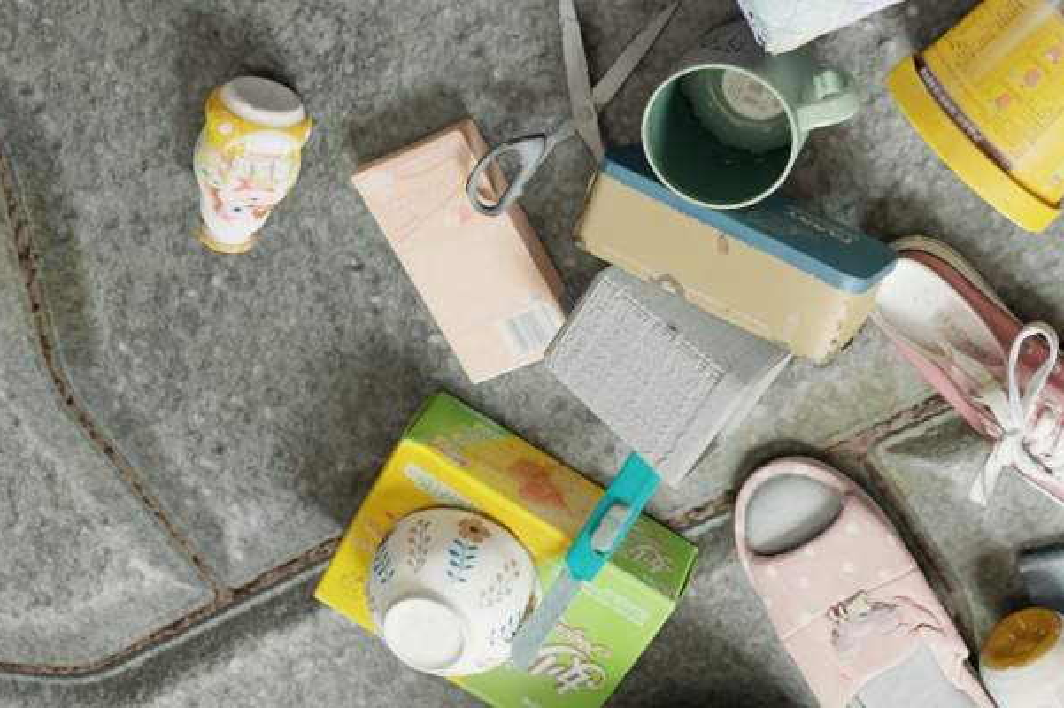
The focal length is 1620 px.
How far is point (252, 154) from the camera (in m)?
0.977
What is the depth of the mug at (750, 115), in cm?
89.5
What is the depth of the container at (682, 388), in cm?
97.8
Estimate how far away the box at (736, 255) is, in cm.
91.8
